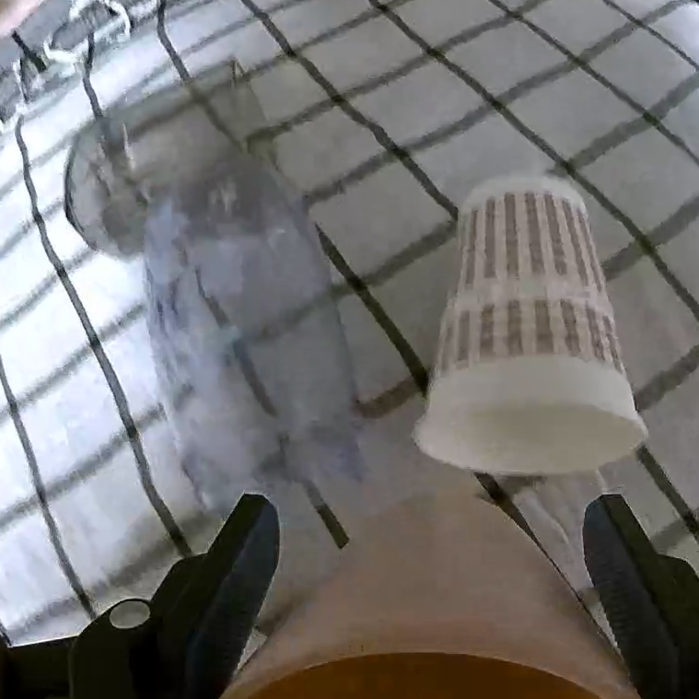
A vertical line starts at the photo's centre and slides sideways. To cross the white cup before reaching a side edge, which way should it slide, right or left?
right

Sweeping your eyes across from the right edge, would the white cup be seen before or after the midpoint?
before

